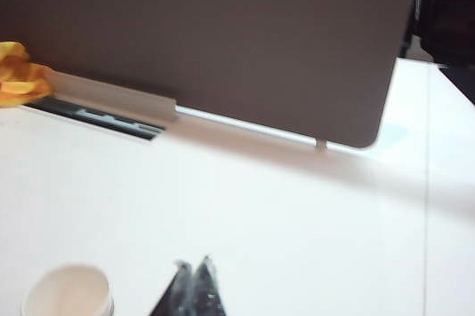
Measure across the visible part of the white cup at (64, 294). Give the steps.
Actual size ≈ 6.9 cm
Opposite edges: (28, 294), (109, 294)
Size in pixels = 109 − 28 = 81 px
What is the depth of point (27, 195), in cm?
64.9
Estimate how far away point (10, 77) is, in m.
0.951
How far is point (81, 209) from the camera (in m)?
0.626
